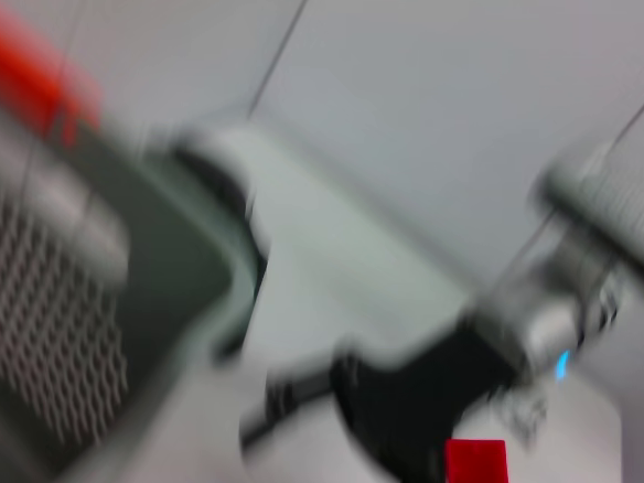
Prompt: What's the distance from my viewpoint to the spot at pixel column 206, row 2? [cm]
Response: 63.1 cm from the camera.

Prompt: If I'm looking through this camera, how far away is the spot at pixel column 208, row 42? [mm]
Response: Approximately 680 mm.

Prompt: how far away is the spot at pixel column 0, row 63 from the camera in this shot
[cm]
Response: Close to 31.5 cm.

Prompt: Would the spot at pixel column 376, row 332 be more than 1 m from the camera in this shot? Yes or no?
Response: no

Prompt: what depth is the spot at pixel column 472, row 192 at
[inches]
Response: Looks like 32.2 in.

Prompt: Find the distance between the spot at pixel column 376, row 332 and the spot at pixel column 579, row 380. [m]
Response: 0.295 m or so.

